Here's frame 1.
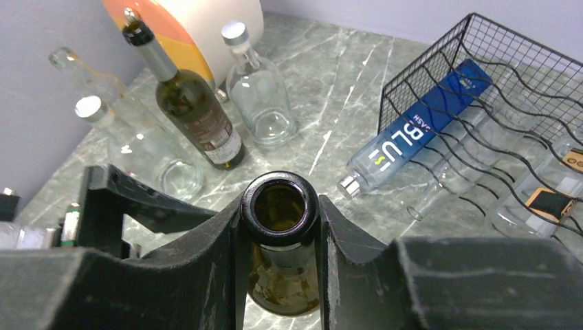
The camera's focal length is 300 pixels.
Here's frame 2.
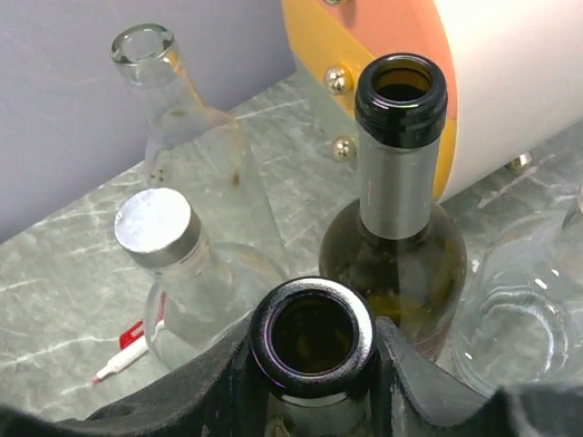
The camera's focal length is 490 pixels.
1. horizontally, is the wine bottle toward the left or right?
Right.
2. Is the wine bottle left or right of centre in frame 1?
Left.
